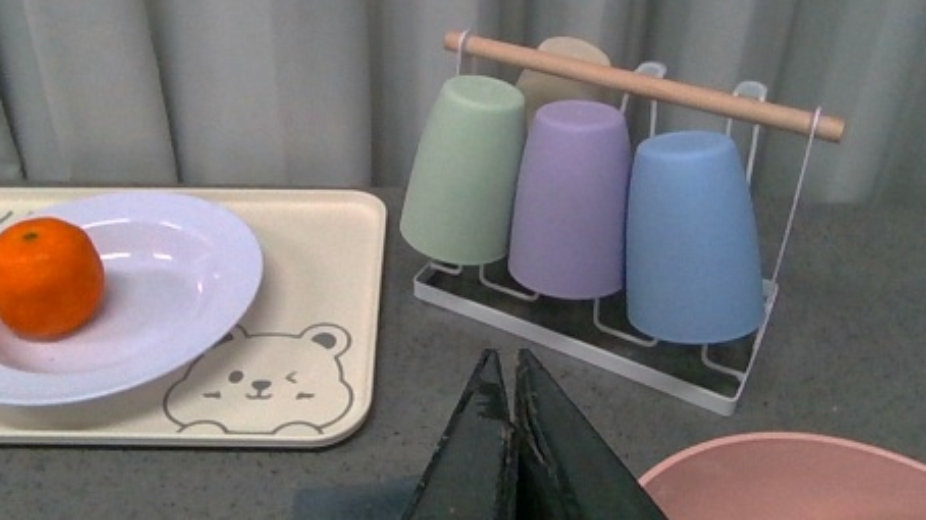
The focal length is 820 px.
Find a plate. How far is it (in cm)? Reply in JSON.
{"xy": [172, 300], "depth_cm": 58.4}
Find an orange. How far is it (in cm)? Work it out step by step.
Pixel: (45, 278)
Edge pixels: (12, 227), (76, 329)
Size in the image = sqrt((76 - 12)^2 + (329 - 227)^2) = 120 px
Physical size ≈ 7.8 cm
Distance = focal length * physical size / size in the image = 820 * 7.8 / 120 = 53.3 cm
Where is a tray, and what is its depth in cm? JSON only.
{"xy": [317, 392], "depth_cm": 50.8}
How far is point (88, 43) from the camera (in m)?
0.653
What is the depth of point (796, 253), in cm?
64.6
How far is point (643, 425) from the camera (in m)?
0.490
